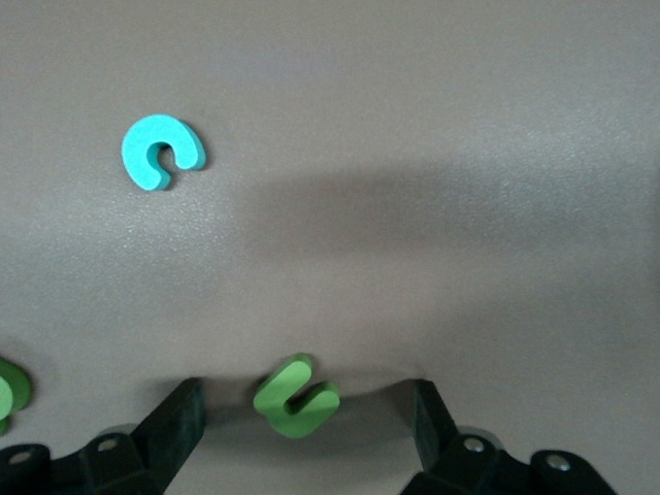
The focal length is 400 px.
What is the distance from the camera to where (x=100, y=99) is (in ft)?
0.441

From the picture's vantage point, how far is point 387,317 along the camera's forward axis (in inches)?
5.66

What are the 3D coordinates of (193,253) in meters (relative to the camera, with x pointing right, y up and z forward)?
(-0.049, 0.000, 0.140)

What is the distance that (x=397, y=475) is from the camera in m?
0.150

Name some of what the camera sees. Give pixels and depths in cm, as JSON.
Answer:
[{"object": "green letter", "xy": [278, 396], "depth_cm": 14.0}]

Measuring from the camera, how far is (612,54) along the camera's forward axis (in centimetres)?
13.7

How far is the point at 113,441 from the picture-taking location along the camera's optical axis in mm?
107

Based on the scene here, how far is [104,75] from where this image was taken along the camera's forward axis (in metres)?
0.134

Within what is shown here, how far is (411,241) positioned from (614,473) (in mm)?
119

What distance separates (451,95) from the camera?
0.137 m

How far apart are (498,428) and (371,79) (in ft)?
0.442

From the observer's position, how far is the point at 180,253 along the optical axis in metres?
0.140

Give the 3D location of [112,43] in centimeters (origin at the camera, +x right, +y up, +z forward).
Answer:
(-7.4, 7.0, 13.3)

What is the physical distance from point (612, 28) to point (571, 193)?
5.7 cm

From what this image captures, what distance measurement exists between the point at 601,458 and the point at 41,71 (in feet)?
0.802
